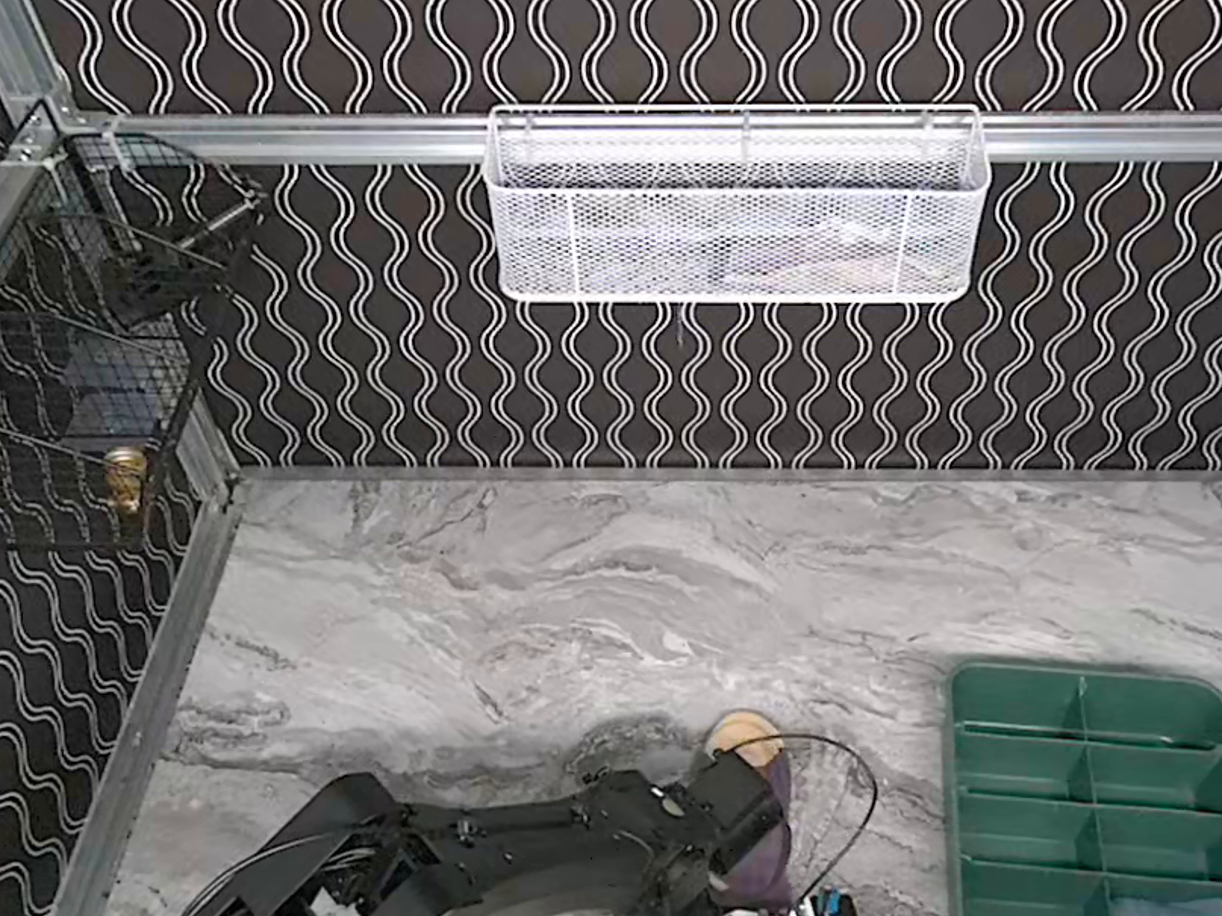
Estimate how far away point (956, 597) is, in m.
1.133
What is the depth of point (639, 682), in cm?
106.5
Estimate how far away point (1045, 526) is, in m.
1.189
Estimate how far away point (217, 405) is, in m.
1.202
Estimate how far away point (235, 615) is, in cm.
111.8
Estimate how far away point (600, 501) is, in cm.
120.6
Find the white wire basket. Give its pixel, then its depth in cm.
(574, 200), 87.2 cm
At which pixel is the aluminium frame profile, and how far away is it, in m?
(24, 49), 0.877 m
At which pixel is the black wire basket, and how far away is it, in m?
(50, 405), 0.948 m
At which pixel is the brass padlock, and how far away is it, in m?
(126, 468), 0.834 m
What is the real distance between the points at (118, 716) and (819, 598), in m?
0.691
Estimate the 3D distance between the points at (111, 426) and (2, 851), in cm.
35.1
